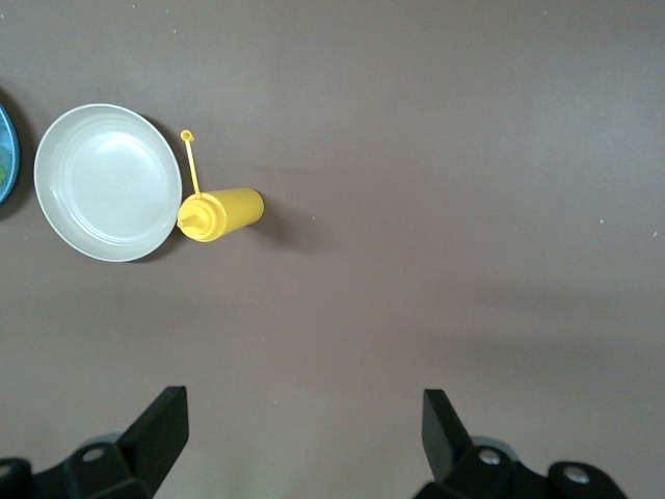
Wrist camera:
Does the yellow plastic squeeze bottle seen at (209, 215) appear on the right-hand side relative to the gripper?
No.
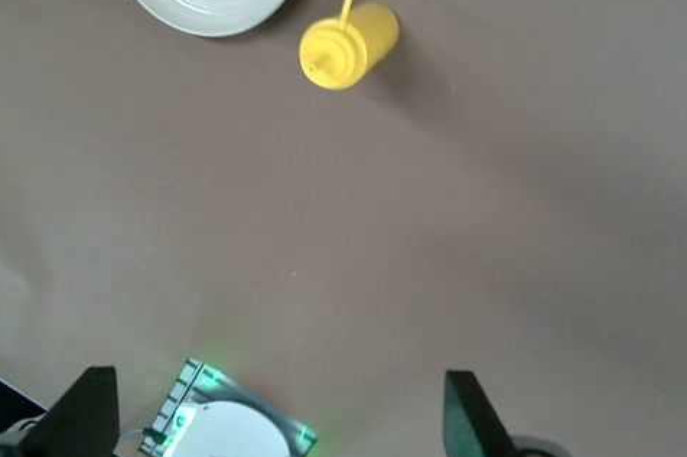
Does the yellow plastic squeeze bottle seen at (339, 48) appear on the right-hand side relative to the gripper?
Yes.
